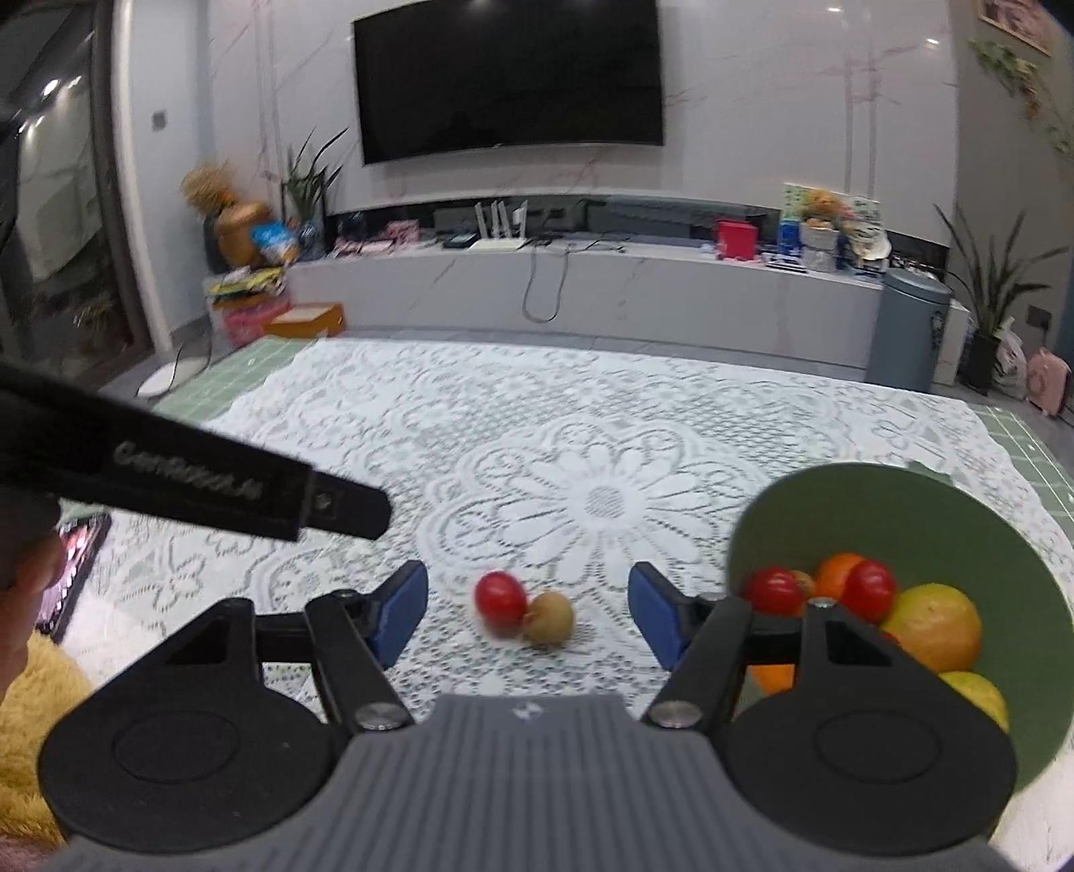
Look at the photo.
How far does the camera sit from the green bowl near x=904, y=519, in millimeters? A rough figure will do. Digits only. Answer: 227
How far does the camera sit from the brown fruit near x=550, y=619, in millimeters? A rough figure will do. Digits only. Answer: 246
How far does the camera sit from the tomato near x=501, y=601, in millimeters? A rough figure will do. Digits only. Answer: 253
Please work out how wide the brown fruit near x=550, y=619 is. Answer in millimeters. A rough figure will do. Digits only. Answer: 25
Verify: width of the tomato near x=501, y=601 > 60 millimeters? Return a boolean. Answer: false
